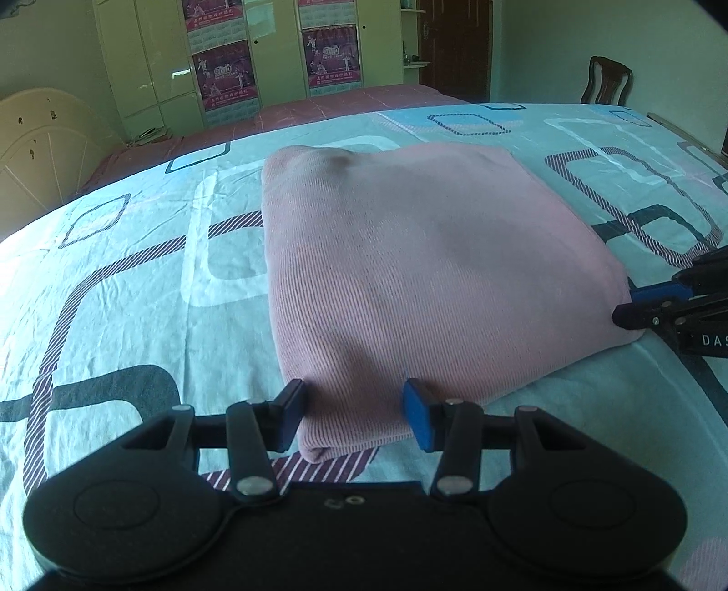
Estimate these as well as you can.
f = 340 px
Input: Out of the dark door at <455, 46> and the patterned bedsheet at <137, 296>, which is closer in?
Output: The patterned bedsheet.
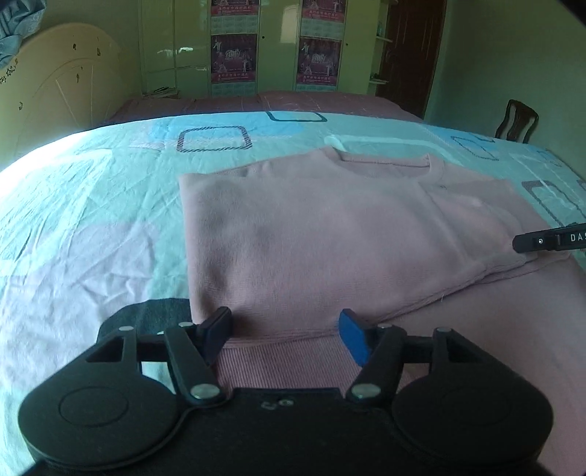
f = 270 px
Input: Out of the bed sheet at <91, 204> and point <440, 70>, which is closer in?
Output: The bed sheet at <91, 204>.
